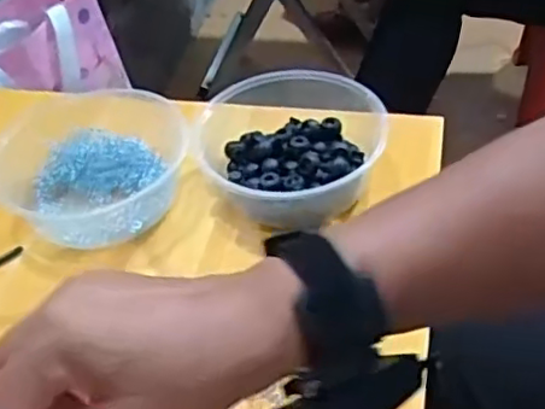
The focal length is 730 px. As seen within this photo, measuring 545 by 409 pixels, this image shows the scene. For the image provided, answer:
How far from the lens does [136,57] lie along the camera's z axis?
4.745 ft

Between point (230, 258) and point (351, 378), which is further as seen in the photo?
point (230, 258)

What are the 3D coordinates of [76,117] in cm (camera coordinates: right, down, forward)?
(-15.8, -7.1, 60.2)

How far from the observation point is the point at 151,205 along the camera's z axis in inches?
21.87

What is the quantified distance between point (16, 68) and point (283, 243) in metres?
0.584

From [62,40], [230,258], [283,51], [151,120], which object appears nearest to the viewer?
[230,258]

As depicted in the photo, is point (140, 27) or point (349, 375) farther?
point (140, 27)

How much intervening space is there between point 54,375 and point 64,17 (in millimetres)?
626

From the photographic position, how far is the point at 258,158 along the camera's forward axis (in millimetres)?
575

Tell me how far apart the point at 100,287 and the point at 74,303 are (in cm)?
1.2

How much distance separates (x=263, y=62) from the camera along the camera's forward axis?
1.705m

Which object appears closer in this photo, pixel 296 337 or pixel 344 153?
pixel 296 337

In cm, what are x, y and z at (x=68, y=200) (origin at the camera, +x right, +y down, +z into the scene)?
(-15.8, -0.3, 58.3)

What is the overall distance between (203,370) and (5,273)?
0.996 ft

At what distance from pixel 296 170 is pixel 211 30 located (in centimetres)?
126.3

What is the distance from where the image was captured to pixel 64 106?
599 millimetres

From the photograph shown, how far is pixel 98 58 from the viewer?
0.891 meters

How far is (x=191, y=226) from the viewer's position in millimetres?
559

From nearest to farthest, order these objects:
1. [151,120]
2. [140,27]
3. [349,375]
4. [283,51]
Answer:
1. [349,375]
2. [151,120]
3. [140,27]
4. [283,51]

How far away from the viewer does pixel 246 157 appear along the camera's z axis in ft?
1.895

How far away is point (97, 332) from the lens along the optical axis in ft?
0.939

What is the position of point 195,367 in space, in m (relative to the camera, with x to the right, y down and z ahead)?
(-0.029, 0.062, 0.287)

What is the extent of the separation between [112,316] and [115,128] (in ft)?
1.145
